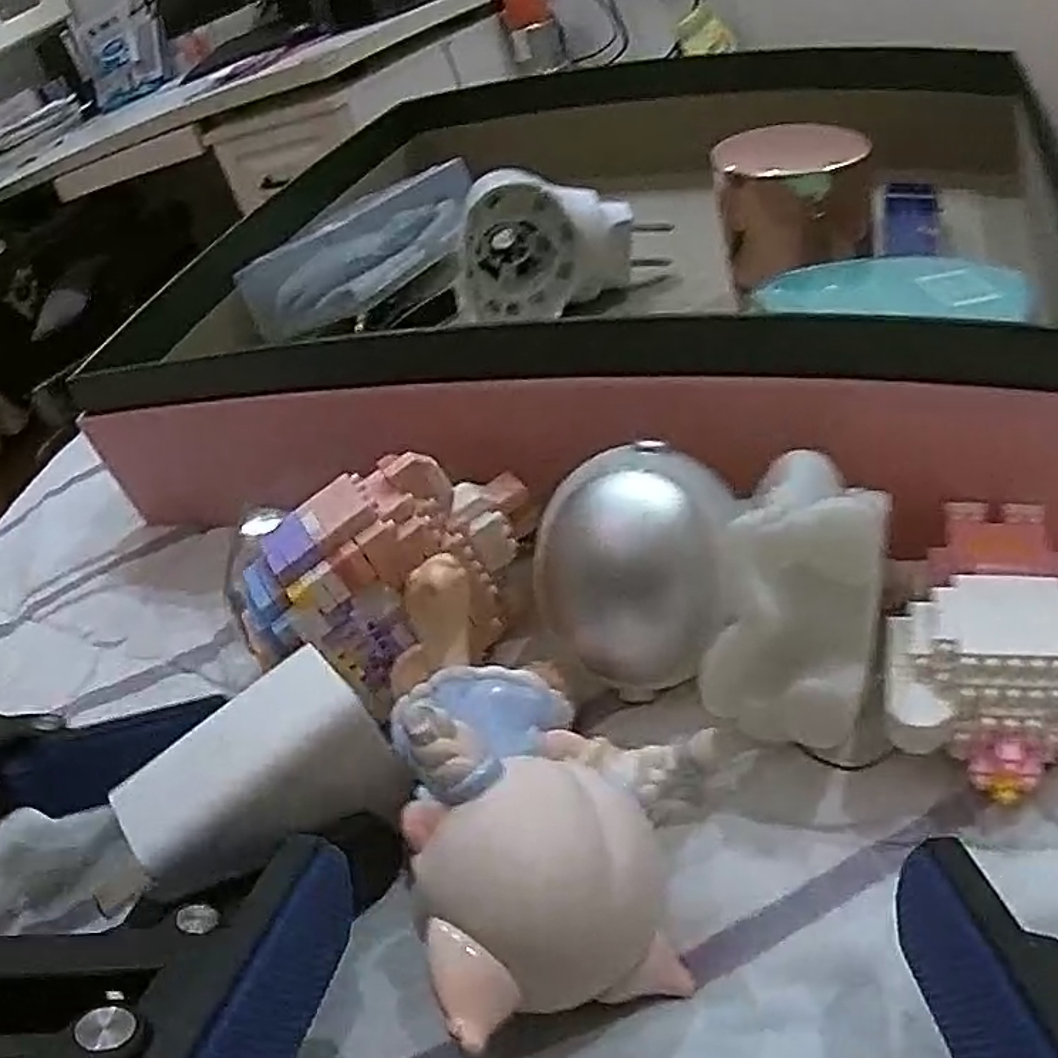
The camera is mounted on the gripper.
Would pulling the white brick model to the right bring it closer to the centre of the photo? no
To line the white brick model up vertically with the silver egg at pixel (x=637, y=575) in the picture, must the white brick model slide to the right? no
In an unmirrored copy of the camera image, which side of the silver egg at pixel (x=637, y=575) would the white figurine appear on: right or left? right
